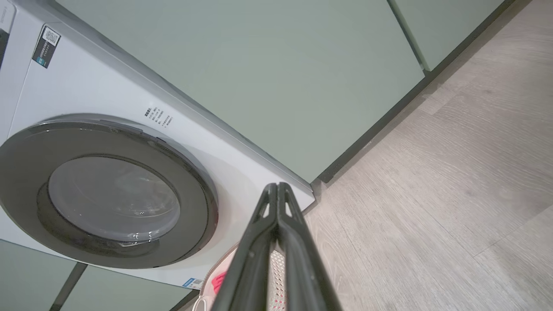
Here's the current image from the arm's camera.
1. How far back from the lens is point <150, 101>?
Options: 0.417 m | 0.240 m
0.417 m
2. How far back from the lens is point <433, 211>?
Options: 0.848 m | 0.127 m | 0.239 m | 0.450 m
0.450 m
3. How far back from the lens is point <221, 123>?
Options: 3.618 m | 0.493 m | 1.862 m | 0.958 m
0.493 m
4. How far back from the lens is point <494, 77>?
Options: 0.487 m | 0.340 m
0.487 m
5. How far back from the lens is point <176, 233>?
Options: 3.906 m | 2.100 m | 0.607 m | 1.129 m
0.607 m
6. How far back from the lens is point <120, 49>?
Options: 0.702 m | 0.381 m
0.381 m
